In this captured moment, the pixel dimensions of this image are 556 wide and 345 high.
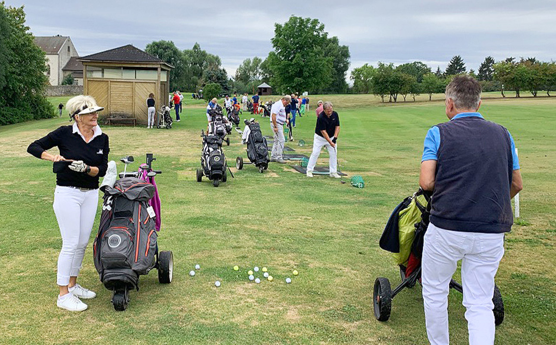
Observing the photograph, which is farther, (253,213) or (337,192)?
(337,192)

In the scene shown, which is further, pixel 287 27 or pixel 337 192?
pixel 287 27

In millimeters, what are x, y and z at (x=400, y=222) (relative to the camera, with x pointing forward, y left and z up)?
(4859, -1104, -452)

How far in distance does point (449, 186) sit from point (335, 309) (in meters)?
2.03

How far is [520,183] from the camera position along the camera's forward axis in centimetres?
410

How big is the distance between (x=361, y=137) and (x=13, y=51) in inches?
1149

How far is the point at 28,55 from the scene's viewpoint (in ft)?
140

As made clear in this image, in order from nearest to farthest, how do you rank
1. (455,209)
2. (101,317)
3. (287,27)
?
1. (455,209)
2. (101,317)
3. (287,27)

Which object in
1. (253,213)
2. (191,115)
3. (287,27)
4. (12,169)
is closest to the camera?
(253,213)

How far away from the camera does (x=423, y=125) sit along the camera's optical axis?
34094mm

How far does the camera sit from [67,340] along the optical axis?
4.45 m

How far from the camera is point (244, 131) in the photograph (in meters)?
15.1

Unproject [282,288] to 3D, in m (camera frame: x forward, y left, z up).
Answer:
(5.80, -0.05, -1.24)

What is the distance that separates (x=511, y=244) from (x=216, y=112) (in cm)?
1551

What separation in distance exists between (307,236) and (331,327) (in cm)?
314

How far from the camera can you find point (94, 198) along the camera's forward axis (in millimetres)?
5211

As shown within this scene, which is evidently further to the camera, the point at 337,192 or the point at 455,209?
the point at 337,192

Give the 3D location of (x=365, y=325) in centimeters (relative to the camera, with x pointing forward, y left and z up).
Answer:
(488, -79, -139)

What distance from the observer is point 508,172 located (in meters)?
3.86

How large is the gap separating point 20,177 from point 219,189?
196 inches

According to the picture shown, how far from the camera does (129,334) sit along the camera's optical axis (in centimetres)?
456

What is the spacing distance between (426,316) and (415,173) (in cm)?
1178

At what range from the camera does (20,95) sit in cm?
4238
